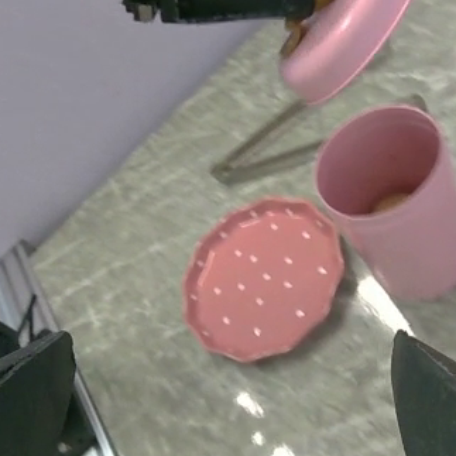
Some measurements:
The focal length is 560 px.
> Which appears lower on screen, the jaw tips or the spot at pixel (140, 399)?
The spot at pixel (140, 399).
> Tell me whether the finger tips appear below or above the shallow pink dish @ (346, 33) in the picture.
Below.
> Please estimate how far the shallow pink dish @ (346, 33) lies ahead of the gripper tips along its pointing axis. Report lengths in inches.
7.9 inches.
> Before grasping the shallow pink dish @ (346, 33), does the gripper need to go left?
Nope.
